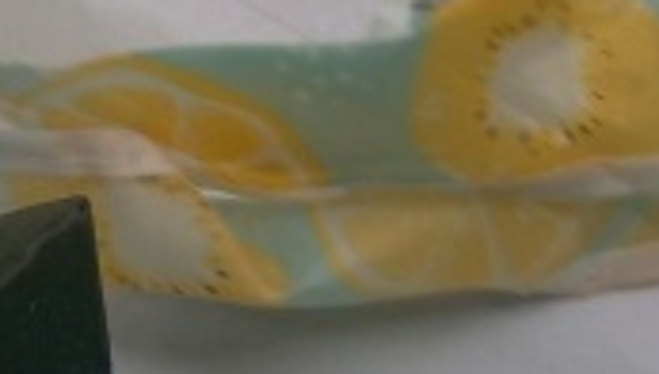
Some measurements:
Find the distance between the spot at pixel (561,101) and the camera. A rough figure will do.
122 millimetres
Compute the depth of the spot at pixel (97,78) in camera coordinates. A rough figure will do.
117 millimetres
Would the spot at pixel (180,70) be farther from the viewpoint than the spot at pixel (55,215)?
yes
What distance is the spot at pixel (20,120) from the camera at? A rough figure will do.
125 millimetres
Compute the depth of the spot at pixel (112,200) in camera coordinates. A rough figure will do.
126 millimetres
